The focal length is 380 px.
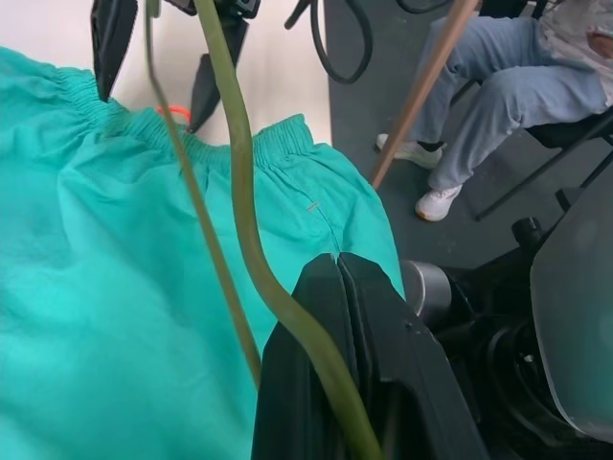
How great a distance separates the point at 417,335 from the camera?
0.07 metres

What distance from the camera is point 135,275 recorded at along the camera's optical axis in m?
0.20

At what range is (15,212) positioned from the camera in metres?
0.23

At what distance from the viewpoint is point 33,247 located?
0.673 ft

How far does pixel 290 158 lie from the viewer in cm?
27.5

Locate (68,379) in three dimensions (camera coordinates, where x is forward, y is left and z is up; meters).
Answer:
(0.185, 0.118, -0.073)

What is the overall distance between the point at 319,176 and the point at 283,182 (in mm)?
27

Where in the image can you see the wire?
[238, 192]

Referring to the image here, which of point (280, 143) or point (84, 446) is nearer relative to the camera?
point (84, 446)

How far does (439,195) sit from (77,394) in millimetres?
1286

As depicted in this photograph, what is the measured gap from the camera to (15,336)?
0.610 feet

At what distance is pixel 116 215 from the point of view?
22.4 cm

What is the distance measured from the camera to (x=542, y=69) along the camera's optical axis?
38.63 inches

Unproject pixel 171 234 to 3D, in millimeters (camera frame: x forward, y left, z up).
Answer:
(241, 86, -2)

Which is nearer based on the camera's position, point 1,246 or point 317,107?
point 1,246

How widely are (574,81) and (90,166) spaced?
116.4cm

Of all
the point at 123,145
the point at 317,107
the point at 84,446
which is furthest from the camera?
the point at 317,107

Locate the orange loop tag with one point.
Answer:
(173, 109)

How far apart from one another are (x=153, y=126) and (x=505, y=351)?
0.32 m
